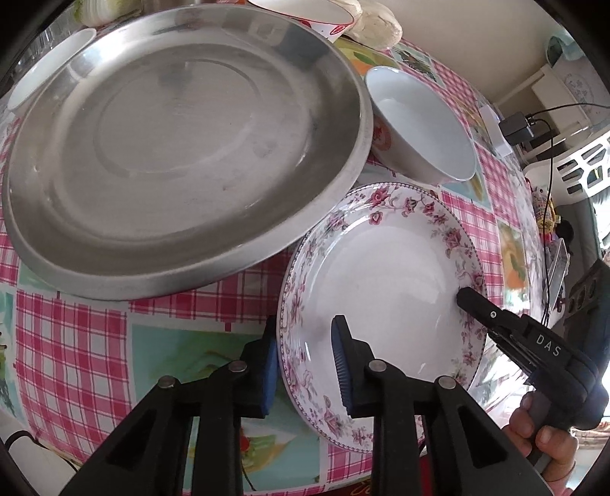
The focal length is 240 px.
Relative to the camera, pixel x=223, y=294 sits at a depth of 124 millimetres.
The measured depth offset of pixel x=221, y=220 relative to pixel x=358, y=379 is 35 millimetres.
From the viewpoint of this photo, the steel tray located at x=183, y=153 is 104 millimetres away.
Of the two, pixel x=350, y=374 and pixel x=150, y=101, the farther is pixel x=150, y=101.
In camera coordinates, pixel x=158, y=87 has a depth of 102 millimetres.
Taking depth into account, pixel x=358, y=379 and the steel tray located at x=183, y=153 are 134 millimetres apart.
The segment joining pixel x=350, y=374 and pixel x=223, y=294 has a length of 81 millimetres.
